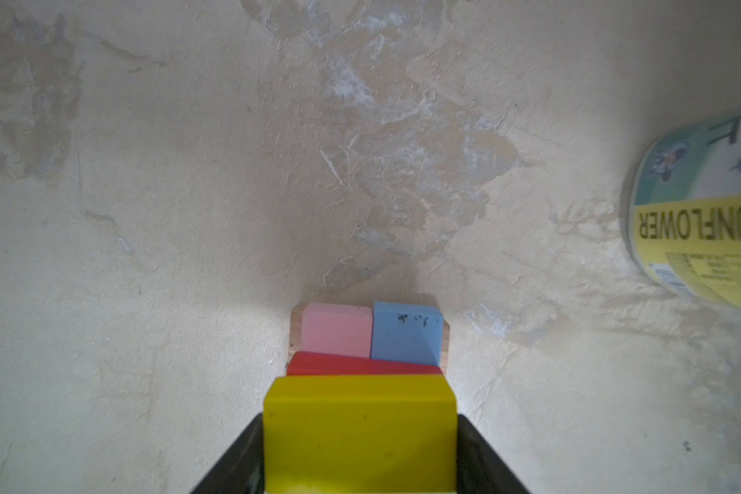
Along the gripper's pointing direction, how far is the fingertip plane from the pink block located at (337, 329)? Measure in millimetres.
28 mm

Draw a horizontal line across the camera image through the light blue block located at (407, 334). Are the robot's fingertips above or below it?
below

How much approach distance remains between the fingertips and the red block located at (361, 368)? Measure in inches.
0.6 in

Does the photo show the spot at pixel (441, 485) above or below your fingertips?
below

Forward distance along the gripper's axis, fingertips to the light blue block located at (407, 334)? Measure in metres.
0.027 m

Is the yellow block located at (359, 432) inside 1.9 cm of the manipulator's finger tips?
yep

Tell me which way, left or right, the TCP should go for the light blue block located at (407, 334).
right

